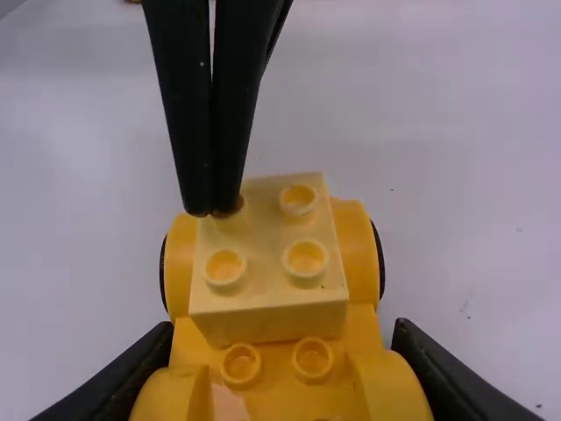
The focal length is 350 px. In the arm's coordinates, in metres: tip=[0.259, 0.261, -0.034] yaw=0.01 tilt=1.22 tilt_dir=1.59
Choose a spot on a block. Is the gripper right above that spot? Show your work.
Block: at (267, 281)
Going straight down, the gripper lands at: (284, 340)
Error right in the picture ~ -0.003 m
Error up in the picture ~ 0.000 m
Picture right, in the arm's axes = (cos(yaw), sin(yaw)) = (cos(0.01), sin(0.01)) = (1.000, 0.010)
Picture up, in the arm's axes = (-sin(yaw), cos(yaw)) = (-0.010, 1.000)
Move = error right * picture right + error up * picture up = -0.003 * (1.000, 0.010) + 0.000 * (-0.010, 1.000) = (-0.003, 0.000) m
Goal = tip + move = (0.259, 0.261) + (-0.003, 0.000) = (0.256, 0.261) m
Length of the move = sqrt((-0.003)**2 + 0.000**2) = 0.003 m
Lined up (within 0.02 m)? 0.003 < 0.02, so yes
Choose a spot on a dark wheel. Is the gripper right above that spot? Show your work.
Dark wheel: at (377, 237)
Going straight down, the gripper lands at: (284, 340)
Error right in the picture ~ 0.027 m
Error up in the picture ~ 0.023 m
Picture right, in the arm's axes = (cos(yaw), sin(yaw)) = (cos(0.01), sin(0.01)) = (1.000, 0.010)
Picture up, in the arm's axes = (-sin(yaw), cos(yaw)) = (-0.010, 1.000)
Move = error right * picture right + error up * picture up = 0.027 * (1.000, 0.010) + 0.023 * (-0.010, 1.000) = (0.027, 0.023) m
Goal = tip + move = (0.259, 0.261) + (0.027, 0.023) = (0.286, 0.284) m
Length of the move = sqrt(0.027**2 + 0.023**2) = 0.035 m
Lined up (within 0.02 m)? 0.035 >= 0.02, so no
